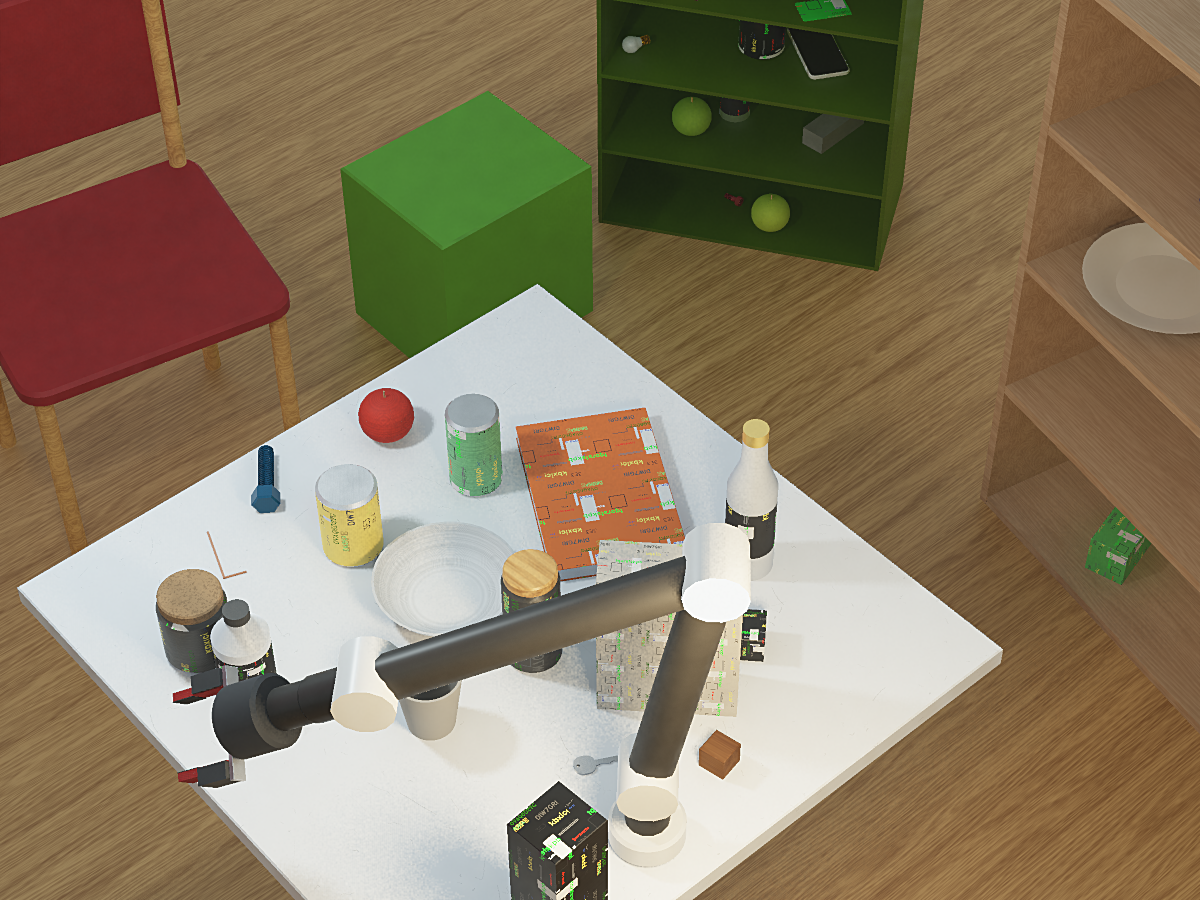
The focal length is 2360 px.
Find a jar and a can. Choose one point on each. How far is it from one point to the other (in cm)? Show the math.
Jar: pixel (189, 618), depth ≈ 266.4 cm
Can: pixel (473, 444), depth ≈ 285.3 cm
Offset across the image ≈ 36.7 cm
Depth offset = 285.3 - 266.4 = 18.9 cm
Distance = sqrt(offset across the image^2 + depth offset^2) = sqrt(36.7^2 + 18.9^2) = 41.3 cm
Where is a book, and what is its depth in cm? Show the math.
Pixel: (596, 486)
Opposite edges: (533, 506), (665, 473)
Span in pixels = sqrt((665 - 533)^2 + (506 - 473)^2) = 136 px
Actual span ≈ 17.0 cm
Distance from the camera = focal length * actual span / span in pixels = 2360 * 17.0 / 136 = 295.0 cm
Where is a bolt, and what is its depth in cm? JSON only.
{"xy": [265, 488], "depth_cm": 289.5}
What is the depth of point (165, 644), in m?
2.717
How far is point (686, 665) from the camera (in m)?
2.322
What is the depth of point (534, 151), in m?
4.049
